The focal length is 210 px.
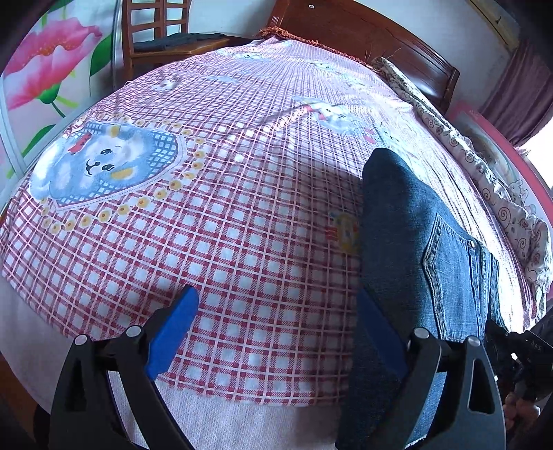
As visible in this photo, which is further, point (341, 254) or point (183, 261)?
point (341, 254)

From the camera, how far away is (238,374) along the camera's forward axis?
88mm

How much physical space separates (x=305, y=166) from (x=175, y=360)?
0.182 meters

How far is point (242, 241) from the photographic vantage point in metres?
0.129

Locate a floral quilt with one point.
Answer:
(484,166)

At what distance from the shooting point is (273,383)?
9.0 cm

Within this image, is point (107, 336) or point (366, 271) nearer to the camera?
point (107, 336)

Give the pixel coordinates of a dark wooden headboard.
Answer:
(363,38)

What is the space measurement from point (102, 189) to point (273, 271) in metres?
0.135

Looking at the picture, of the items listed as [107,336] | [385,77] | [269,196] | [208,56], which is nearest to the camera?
[107,336]

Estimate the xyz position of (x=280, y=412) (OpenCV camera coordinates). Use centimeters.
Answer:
(0.2, 9.2, 8.2)

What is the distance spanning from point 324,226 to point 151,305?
126mm

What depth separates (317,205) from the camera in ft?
0.541

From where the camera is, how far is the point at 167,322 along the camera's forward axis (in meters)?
0.073

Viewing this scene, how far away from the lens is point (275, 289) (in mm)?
120

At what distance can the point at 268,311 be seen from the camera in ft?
0.365

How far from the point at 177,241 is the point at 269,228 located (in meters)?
0.059

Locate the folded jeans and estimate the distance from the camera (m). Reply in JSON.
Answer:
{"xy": [415, 242], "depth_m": 0.104}

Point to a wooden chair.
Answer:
(156, 35)

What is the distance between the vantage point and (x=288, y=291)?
0.121 meters

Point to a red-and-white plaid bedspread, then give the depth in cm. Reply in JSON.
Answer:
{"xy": [225, 242], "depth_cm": 12.5}

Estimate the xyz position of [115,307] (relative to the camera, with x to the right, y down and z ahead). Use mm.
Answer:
(-85, 39, 83)
